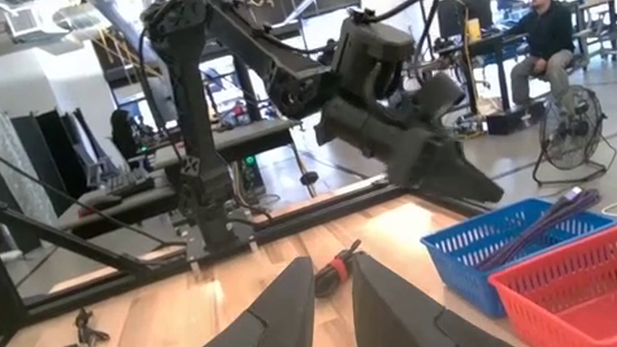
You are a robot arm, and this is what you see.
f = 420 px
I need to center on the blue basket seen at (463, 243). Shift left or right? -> Should be right.
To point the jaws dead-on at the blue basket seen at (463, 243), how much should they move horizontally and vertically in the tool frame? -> Go 0.179 m right and 0.155 m down.
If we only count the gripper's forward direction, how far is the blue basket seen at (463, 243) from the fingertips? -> 0.334 m or so.
